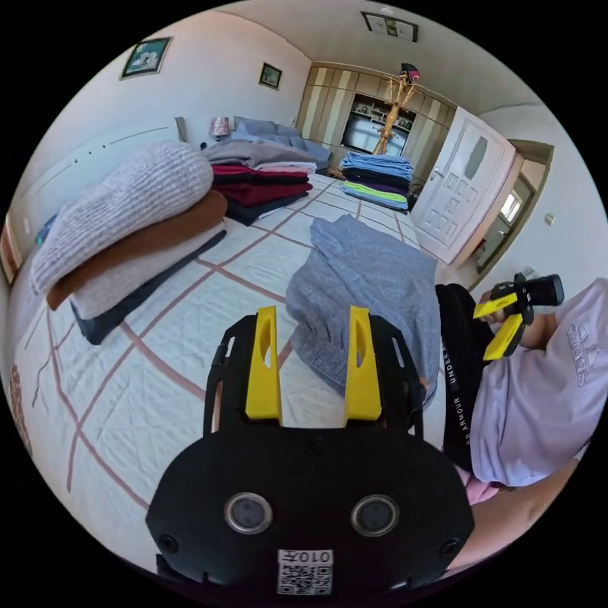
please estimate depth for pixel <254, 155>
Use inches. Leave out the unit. 13.2
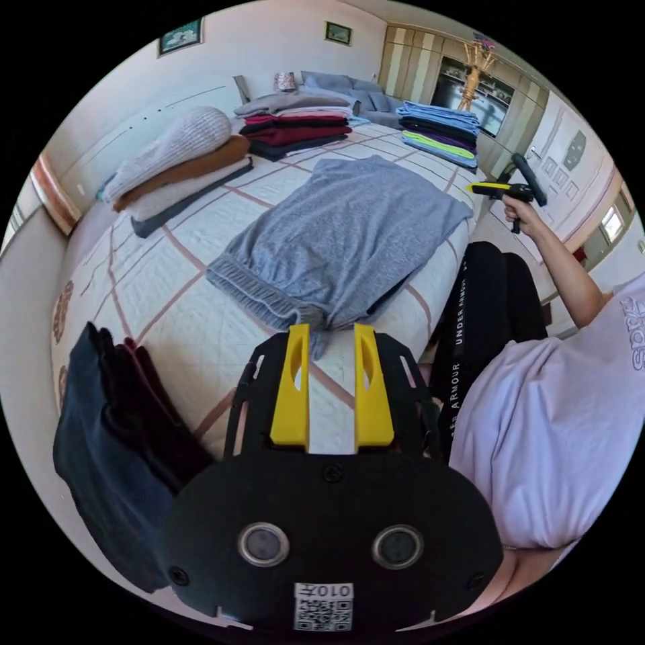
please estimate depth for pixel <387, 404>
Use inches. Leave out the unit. 2.9
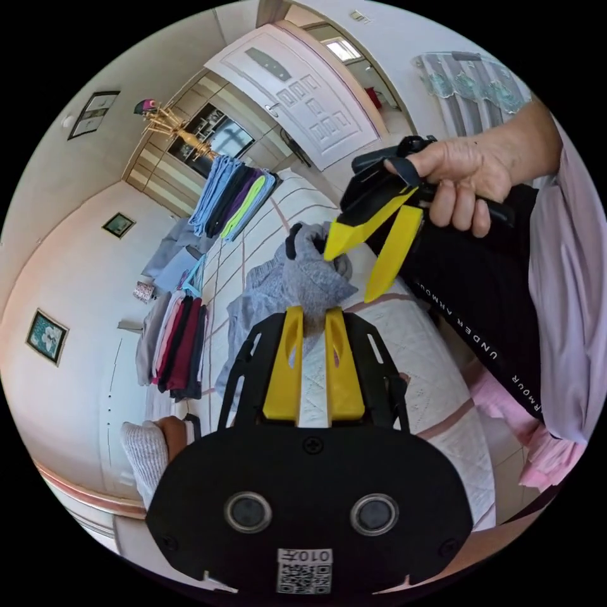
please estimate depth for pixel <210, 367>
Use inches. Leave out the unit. 20.2
